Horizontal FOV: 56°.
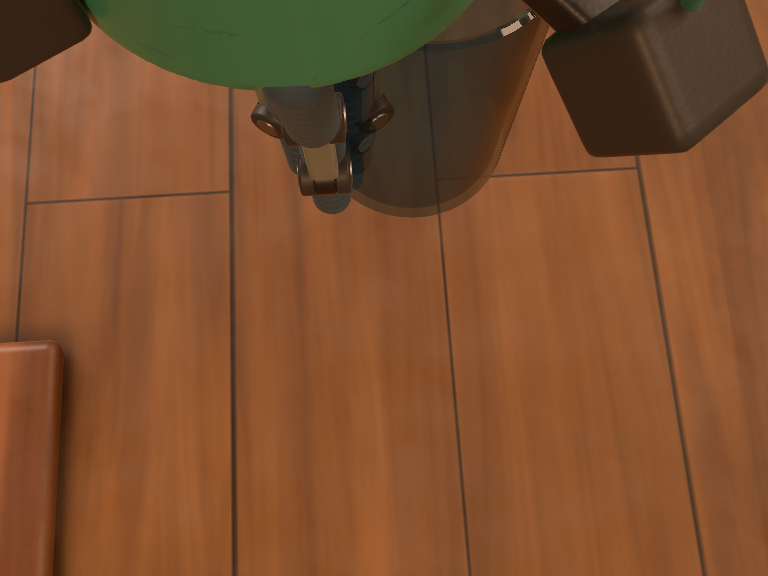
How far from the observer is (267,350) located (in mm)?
399

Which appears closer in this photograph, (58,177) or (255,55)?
(255,55)

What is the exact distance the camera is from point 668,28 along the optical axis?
0.350 ft

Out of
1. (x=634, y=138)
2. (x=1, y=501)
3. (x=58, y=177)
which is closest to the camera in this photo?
(x=634, y=138)

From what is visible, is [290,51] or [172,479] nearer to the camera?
[290,51]

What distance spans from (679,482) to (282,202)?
267mm

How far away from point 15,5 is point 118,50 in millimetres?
356

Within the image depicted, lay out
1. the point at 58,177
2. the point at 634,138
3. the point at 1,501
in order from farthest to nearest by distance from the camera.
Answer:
the point at 58,177 → the point at 1,501 → the point at 634,138

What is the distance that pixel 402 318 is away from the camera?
0.403m

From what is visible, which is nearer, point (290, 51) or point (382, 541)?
point (290, 51)

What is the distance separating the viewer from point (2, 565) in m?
0.357

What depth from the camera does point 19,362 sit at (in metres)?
0.383

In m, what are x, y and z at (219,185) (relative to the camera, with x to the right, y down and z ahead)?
(-0.097, -0.060, 0.424)

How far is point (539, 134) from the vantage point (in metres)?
0.432

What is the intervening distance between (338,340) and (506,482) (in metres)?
0.118

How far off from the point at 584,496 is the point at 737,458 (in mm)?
85

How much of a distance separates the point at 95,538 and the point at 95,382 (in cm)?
8.1

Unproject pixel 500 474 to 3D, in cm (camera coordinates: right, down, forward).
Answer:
(6.2, 9.9, 38.2)

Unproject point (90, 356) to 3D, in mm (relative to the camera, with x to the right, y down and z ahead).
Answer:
(-162, 38, 399)

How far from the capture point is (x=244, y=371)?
0.396 metres

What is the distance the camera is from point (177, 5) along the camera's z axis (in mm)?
116

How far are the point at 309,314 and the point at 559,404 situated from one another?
5.73 inches

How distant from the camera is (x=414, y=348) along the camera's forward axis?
1.310ft
